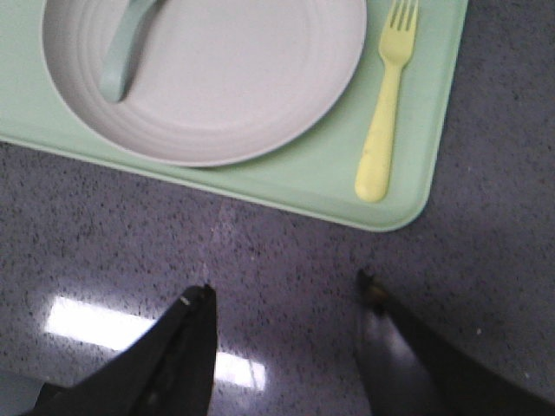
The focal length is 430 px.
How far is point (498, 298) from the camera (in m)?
0.281
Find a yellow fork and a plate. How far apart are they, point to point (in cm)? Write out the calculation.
Yellow fork: pixel (400, 29), depth ≈ 32.4 cm
Plate: pixel (236, 77), depth ≈ 31.6 cm
Gap in the image plane ≈ 12.8 cm
Depth gap = 32.4 - 31.6 = 0.8 cm
Straight-line distance = √(gap in the image plane² + depth gap²) = √(12.8² + 0.8²) = 12.8 cm
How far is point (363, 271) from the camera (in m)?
0.283
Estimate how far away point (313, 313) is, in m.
0.281
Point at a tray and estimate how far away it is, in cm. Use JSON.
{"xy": [305, 178], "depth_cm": 30.0}
